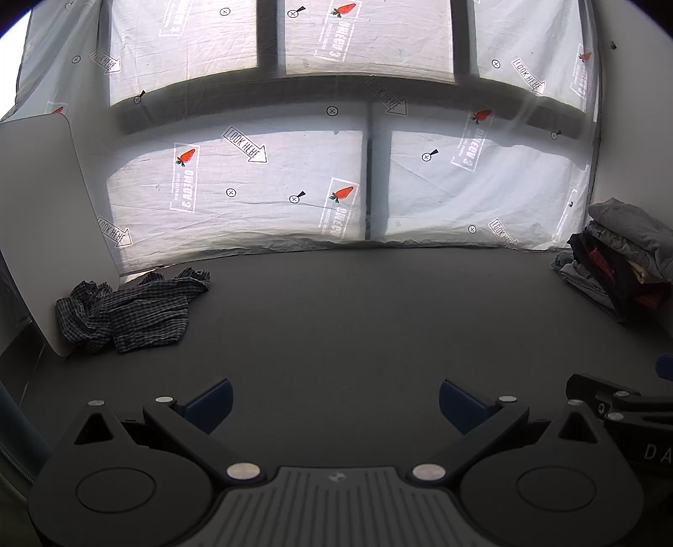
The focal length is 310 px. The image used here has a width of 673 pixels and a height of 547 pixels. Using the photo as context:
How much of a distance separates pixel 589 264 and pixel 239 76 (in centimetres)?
102.0

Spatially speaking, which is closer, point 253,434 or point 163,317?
point 253,434

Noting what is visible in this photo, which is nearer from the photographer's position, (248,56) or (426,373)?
(426,373)

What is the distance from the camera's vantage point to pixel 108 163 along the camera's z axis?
64.9cm

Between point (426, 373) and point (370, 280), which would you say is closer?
point (426, 373)

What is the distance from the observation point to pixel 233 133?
0.690 meters

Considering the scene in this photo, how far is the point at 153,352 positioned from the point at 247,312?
210 millimetres

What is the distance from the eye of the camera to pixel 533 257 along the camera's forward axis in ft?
2.755

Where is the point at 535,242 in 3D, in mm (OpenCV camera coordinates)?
(669, -207, 883)

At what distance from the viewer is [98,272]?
0.652 meters

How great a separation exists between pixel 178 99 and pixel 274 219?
447mm

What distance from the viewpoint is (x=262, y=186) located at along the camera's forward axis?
0.791 m

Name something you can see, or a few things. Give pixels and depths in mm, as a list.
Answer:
- crumpled checked shirt (131, 312): 545 mm
- dark tabletop (358, 320): 597 mm

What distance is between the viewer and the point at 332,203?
2.721 ft

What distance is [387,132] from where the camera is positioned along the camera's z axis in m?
0.708

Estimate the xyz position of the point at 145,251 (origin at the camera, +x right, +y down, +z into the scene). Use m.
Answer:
(-0.559, -0.159, 0.800)

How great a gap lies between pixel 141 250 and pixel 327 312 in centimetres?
60.6

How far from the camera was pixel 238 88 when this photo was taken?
0.623 metres
